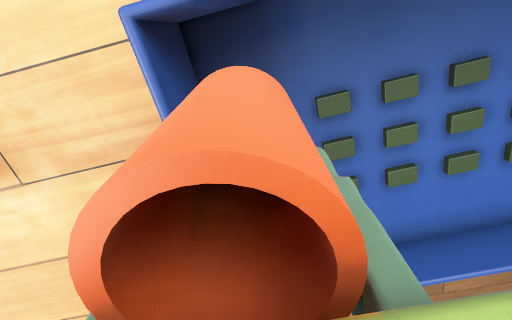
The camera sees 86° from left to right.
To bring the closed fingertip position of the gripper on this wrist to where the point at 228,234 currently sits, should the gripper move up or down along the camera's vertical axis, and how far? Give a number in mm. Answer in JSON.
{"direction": "down", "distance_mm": 22}

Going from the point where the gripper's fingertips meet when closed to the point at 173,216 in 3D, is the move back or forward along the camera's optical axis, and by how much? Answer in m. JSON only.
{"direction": "back", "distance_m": 0.051}

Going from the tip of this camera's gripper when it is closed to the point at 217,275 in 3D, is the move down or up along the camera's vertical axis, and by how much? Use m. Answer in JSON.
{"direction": "down", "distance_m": 0.030}

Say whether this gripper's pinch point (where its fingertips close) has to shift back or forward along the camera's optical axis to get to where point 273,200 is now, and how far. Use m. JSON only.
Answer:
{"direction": "back", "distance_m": 0.030}

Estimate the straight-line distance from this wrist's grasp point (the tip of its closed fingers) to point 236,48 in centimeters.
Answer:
16.7

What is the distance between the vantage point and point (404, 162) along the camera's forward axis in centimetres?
32.2

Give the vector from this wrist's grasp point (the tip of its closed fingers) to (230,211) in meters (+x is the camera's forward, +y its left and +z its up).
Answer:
(-0.027, 0.008, -0.015)

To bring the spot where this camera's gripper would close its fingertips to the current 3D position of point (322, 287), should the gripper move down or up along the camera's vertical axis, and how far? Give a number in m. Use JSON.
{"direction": "down", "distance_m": 0.023}

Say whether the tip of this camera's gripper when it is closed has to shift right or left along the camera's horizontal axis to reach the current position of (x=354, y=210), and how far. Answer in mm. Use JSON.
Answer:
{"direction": "right", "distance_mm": 33}

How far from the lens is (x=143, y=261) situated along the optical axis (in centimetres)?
7.3

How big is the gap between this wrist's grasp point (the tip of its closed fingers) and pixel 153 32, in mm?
120

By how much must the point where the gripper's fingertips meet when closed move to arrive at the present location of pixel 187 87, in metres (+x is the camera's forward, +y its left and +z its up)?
(0.090, 0.056, 0.069)

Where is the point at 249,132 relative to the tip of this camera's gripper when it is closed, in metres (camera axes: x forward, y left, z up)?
(-0.093, -0.002, 0.012)

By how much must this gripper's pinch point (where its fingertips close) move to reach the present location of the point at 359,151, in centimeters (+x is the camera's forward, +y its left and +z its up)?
(16.9, -12.2, 1.7)

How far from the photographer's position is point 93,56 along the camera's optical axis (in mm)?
275

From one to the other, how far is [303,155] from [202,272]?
0.06 m

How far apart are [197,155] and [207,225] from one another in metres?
0.07

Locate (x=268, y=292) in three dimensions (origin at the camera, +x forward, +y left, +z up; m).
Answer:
(0.079, -0.004, -0.038)

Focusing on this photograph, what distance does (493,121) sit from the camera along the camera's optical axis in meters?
0.30

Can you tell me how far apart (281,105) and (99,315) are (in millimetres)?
72
